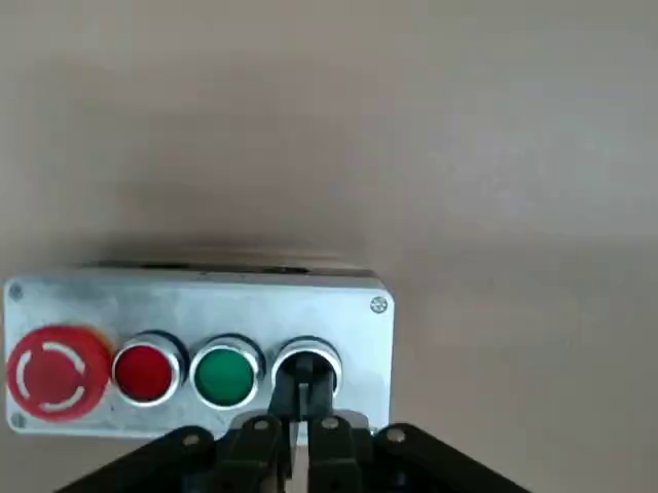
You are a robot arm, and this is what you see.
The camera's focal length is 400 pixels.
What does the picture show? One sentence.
A black gripper reaches toward the rightmost button of a silver control box with red and green buttons, set against a plain beige-gray surface.
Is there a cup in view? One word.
No
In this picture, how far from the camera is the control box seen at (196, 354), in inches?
Its depth is about 6.2 in.
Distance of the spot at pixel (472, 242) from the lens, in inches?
I'd say 9.0 in.
